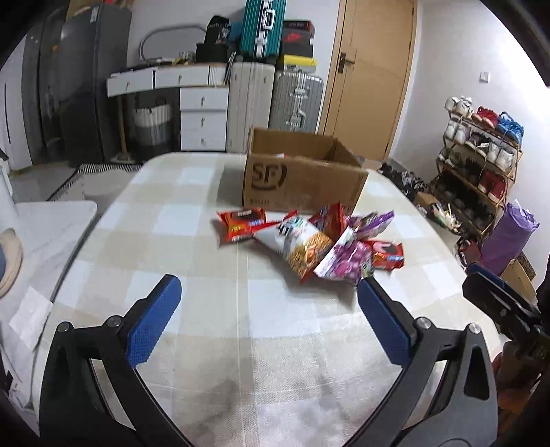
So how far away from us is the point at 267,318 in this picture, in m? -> 0.266 metres
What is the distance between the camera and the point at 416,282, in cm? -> 33.0 centimetres
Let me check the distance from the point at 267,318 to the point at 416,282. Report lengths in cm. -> 29.9 centimetres
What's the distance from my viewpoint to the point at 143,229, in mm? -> 375 millimetres
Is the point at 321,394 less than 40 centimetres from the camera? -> yes
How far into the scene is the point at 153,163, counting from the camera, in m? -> 0.600 metres
